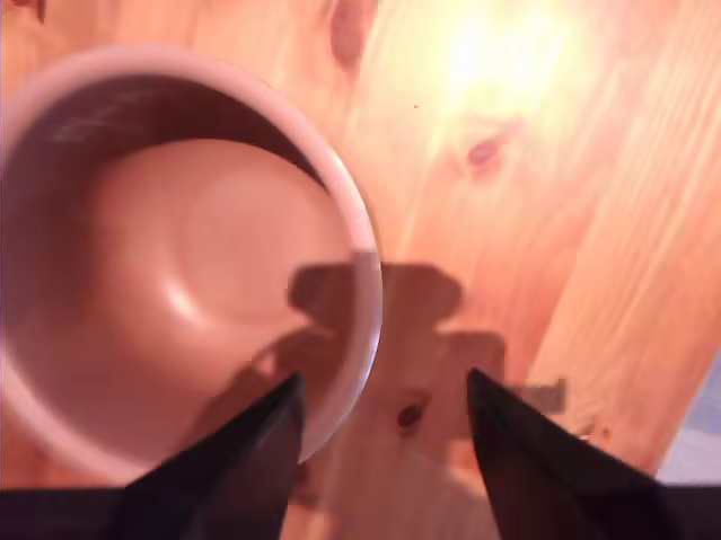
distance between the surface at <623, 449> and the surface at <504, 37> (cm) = 23.8
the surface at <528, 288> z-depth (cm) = 28.4
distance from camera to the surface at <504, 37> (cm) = 26.2
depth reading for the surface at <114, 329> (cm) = 27.4
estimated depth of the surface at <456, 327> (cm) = 29.6
